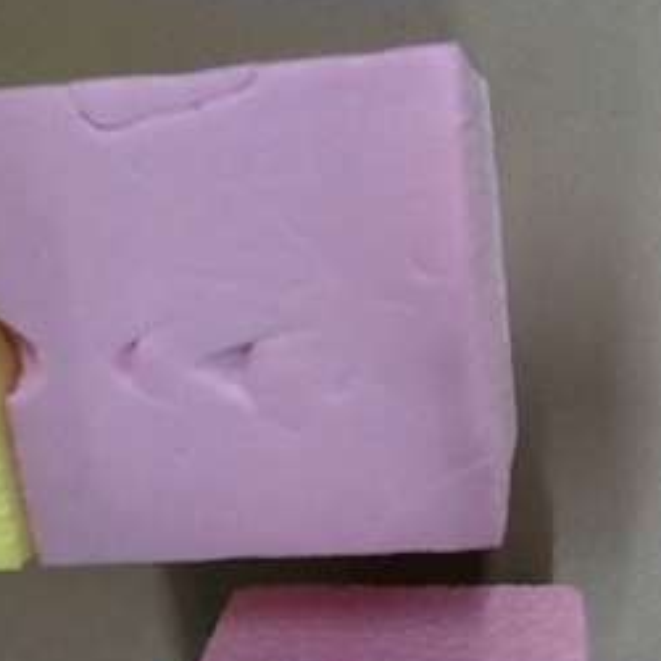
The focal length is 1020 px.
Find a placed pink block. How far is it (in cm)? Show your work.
Position in the image: (240, 264)
Edge pixels: (214, 71), (264, 553)
Apparent size = sqrt((264 - 214)**2 + (553 - 71)**2) = 485 px
Actual size ~ 5.8 cm
Depth = focal length * actual size / apparent size = 1020 * 5.8 / 485 = 12.2 cm
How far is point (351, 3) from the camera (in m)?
0.17
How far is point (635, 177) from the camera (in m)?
0.17
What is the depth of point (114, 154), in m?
0.12
